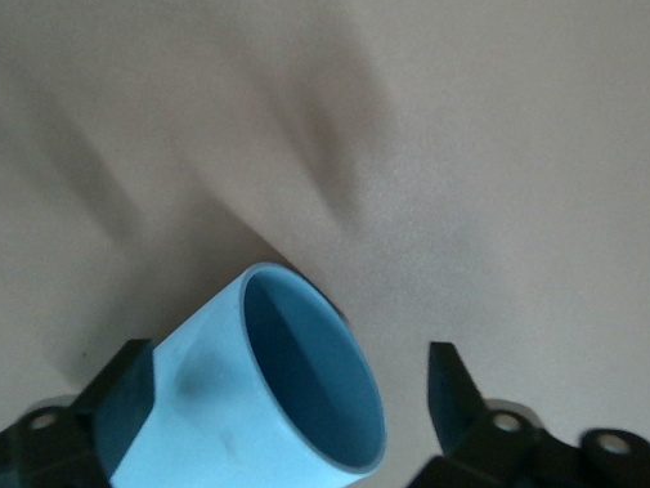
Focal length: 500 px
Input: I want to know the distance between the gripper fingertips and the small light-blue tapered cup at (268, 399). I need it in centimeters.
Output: around 2.5 cm
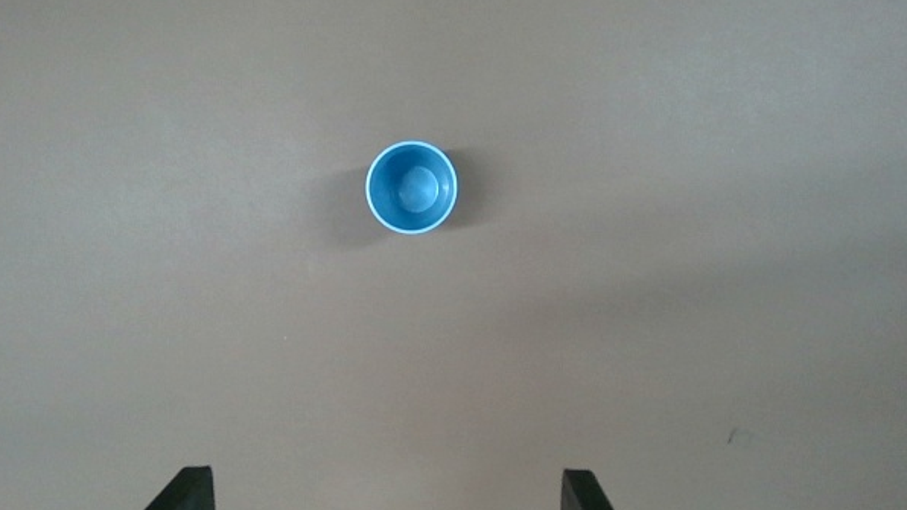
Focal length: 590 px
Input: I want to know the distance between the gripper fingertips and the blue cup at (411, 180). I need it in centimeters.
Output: around 44.4 cm
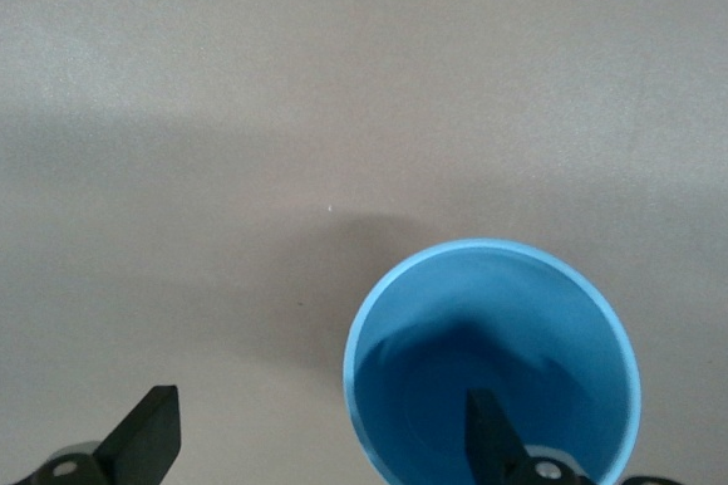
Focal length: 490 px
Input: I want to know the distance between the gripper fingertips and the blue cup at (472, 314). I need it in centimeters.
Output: around 6.8 cm
